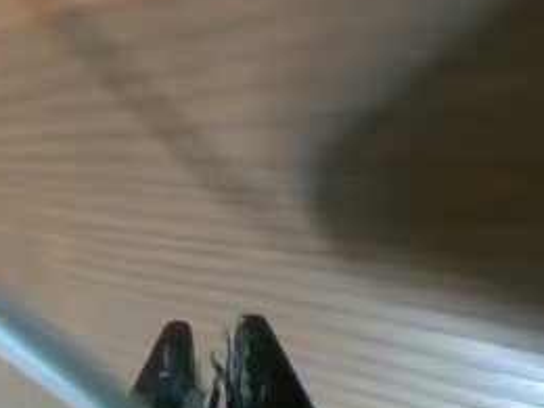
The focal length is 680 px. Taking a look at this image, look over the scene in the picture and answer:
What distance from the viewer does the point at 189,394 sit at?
0.073 m

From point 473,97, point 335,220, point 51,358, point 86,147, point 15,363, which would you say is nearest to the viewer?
point 473,97

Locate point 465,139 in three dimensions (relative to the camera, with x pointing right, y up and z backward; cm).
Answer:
(2.5, 0.9, -9.0)

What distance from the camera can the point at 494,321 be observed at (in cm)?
9.8

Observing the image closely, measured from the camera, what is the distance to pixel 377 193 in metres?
0.102

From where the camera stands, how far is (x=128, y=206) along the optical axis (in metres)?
0.144

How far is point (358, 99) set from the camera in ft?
0.319

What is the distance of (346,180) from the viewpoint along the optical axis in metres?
0.104

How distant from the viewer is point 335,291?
0.115 m

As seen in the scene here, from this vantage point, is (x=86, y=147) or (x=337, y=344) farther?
(x=86, y=147)

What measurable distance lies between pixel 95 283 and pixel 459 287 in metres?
0.097

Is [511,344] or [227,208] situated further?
[227,208]

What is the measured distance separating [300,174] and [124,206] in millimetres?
51

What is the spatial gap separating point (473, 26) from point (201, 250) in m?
0.071

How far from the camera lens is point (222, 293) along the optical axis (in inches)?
5.30

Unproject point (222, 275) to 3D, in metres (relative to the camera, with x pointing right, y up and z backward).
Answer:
(-0.010, -0.013, -0.132)

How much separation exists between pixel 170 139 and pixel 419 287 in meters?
0.053

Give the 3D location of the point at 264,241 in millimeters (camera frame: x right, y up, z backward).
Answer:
(-2, -6, -121)

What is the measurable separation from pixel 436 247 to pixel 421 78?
0.080 ft

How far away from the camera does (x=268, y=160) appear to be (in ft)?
0.370

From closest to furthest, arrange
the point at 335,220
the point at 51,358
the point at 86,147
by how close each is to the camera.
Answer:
the point at 335,220, the point at 86,147, the point at 51,358

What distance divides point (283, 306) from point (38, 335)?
0.361 feet

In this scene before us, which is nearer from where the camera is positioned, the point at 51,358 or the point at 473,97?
the point at 473,97
